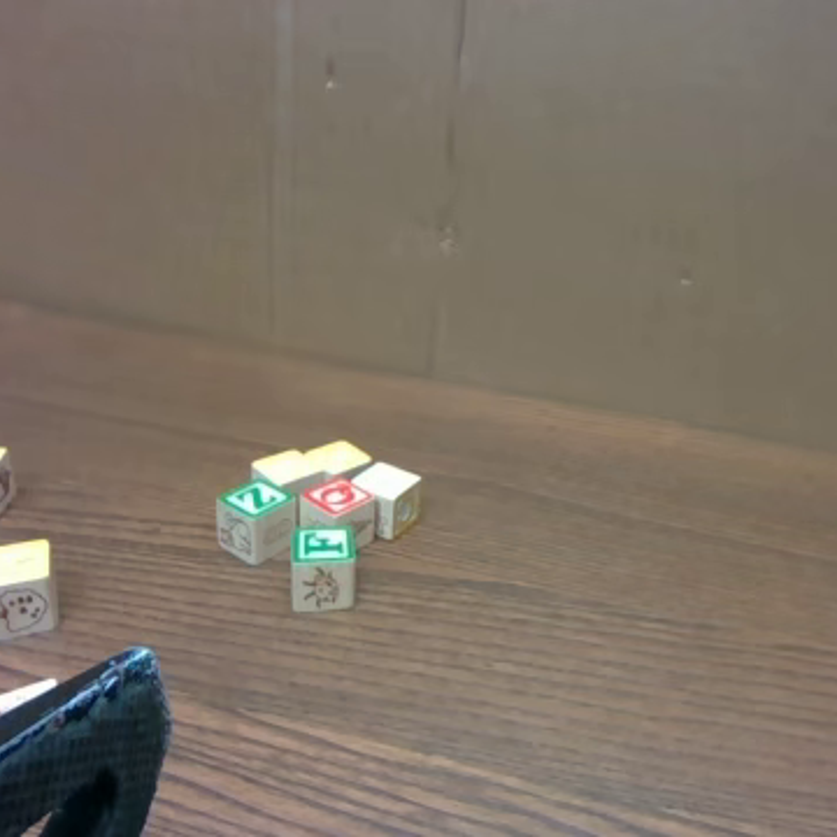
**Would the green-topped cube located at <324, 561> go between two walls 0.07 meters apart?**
Yes.

